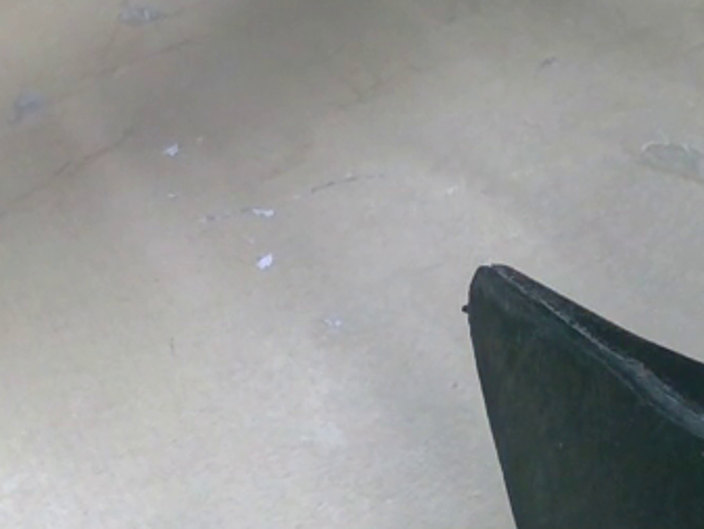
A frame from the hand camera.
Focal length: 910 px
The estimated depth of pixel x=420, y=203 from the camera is 0.349 meters.
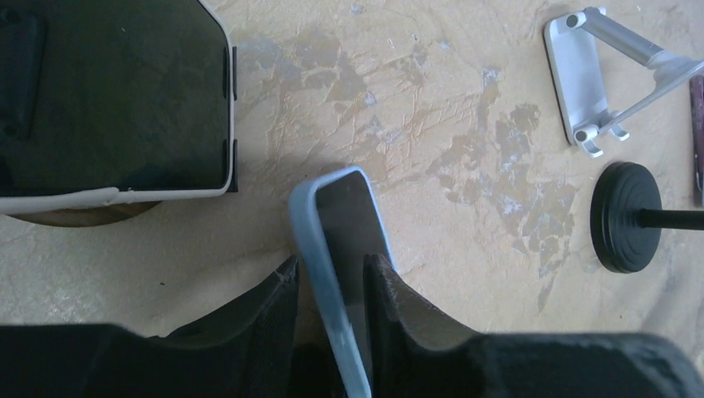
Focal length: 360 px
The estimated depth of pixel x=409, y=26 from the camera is 0.232 meters.
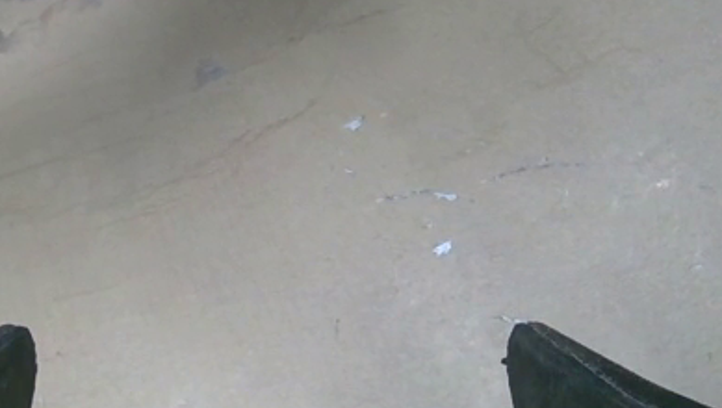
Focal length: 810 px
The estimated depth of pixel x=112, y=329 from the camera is 0.316 meters.
